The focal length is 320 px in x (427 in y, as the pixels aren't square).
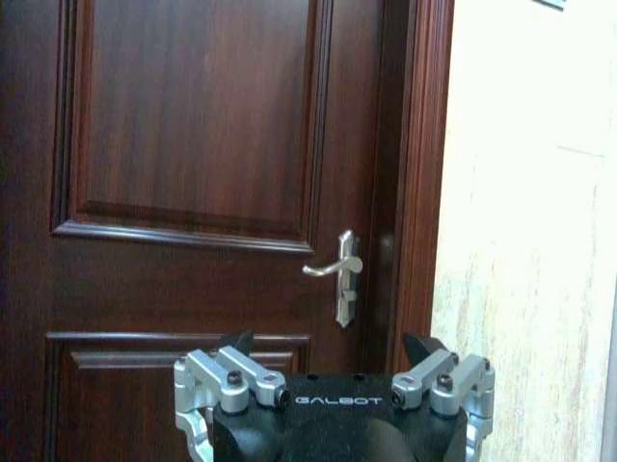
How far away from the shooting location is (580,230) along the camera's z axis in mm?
672

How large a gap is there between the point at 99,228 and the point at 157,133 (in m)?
0.152

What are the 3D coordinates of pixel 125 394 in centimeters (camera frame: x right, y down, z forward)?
(-32.4, 20.8, 53.5)

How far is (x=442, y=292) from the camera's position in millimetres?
583

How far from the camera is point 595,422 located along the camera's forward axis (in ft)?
2.299

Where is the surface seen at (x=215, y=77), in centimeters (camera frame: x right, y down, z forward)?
(-17.5, -21.1, 55.7)

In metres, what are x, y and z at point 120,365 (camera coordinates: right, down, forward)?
(-0.331, 0.168, 0.530)

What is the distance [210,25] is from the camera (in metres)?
0.552

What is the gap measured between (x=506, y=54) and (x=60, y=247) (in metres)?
0.842

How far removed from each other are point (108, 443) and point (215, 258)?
29.7 centimetres

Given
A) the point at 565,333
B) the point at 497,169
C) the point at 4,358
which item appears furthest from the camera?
the point at 565,333

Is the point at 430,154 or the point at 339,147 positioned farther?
the point at 339,147

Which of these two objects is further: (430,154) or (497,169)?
(497,169)

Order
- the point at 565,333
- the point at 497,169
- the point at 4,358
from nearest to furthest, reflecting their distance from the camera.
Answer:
the point at 4,358
the point at 497,169
the point at 565,333

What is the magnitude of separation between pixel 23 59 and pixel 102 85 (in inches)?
4.20

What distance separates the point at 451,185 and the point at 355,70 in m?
0.252

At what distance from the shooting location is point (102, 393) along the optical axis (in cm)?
52.6

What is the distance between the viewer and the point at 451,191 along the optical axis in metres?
0.581

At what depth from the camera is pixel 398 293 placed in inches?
21.64

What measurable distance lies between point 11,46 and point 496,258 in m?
0.870

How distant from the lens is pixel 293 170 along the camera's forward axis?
60.0cm

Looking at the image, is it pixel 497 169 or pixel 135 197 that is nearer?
pixel 135 197

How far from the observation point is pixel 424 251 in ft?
1.788
